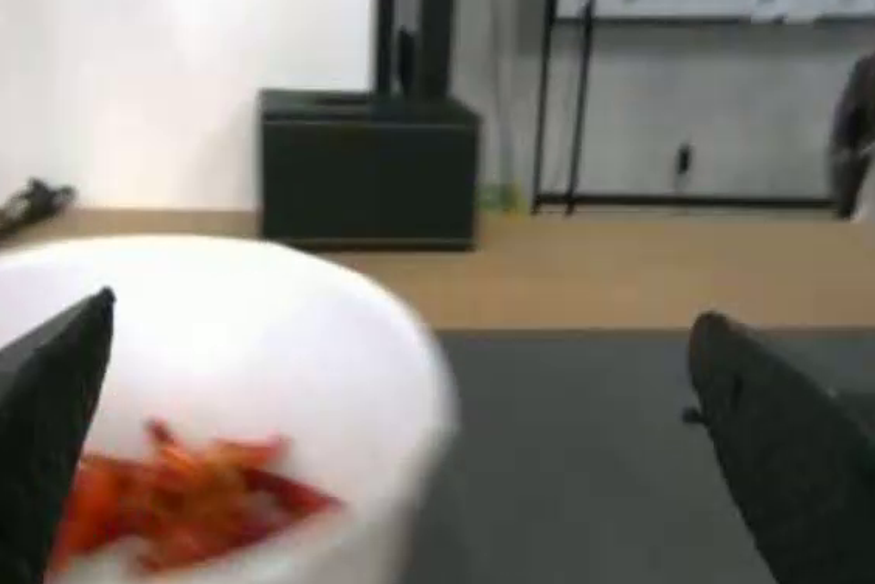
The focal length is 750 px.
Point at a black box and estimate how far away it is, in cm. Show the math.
Pixel: (359, 170)
Edge pixels: (261, 169), (476, 175)
Span in the image = √((476 - 261)² + (175 - 169)²) = 215 px
True span ≈ 19.3 cm
Distance from the camera = focal length × true span / span in the image = 750 × 19.3 / 215 = 67.3 cm
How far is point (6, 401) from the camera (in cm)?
9.4
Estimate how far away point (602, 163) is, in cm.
310.5
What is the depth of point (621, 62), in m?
2.99
